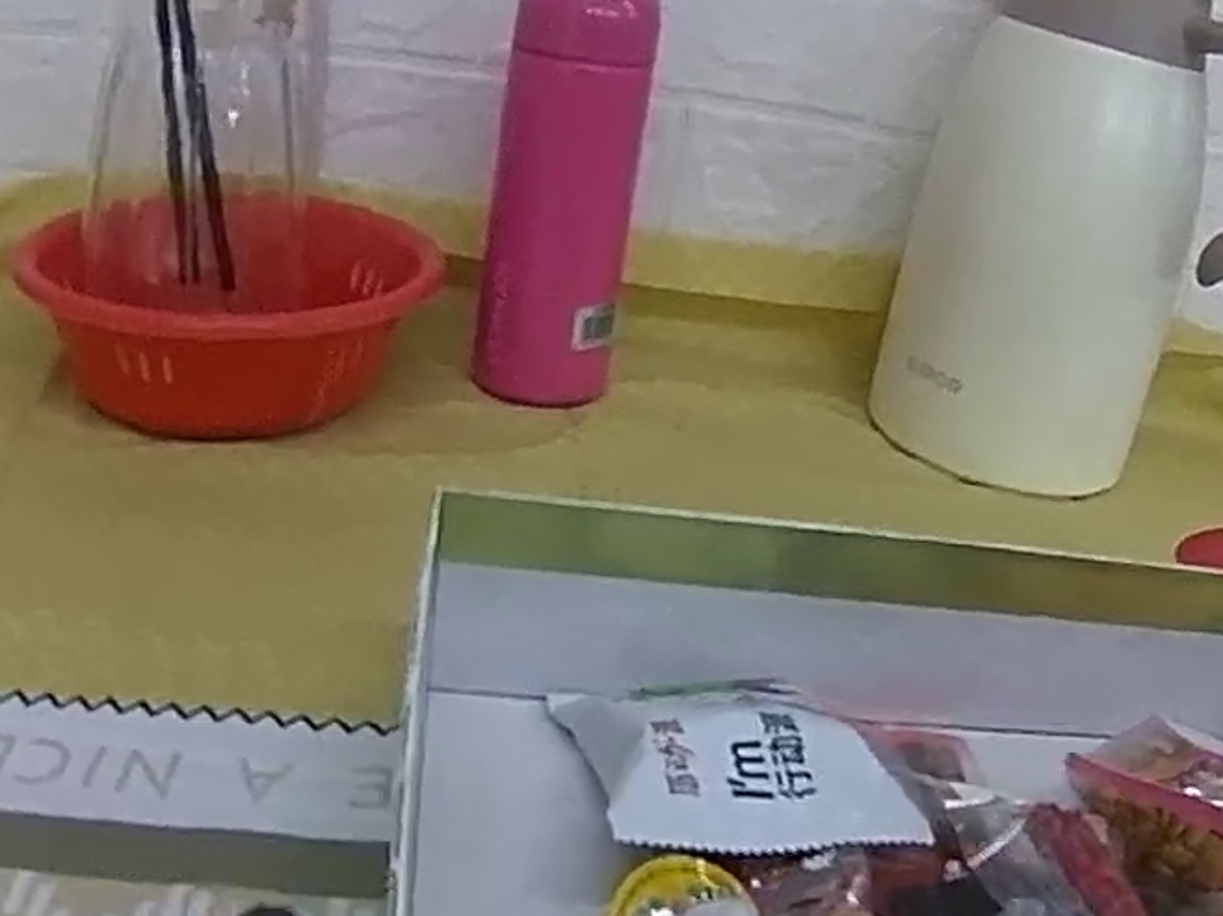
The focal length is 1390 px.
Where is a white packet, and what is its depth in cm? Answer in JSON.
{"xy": [748, 779], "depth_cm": 34.2}
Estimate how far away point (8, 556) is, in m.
0.424
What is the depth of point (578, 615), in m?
0.402
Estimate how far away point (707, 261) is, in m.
0.677
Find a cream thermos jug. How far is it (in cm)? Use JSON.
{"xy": [1064, 212], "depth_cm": 57.6}
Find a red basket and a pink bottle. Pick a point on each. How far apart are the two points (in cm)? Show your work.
Red basket: pixel (227, 324), depth ≈ 47.4 cm
Pink bottle: pixel (562, 184), depth ≈ 56.8 cm
Offset in the image plane ≈ 13.4 cm
Depth offset = 56.8 - 47.4 = 9.4 cm
Total distance = √(offset in the image plane² + depth offset²) = √(13.4² + 9.4²) = 16.4 cm
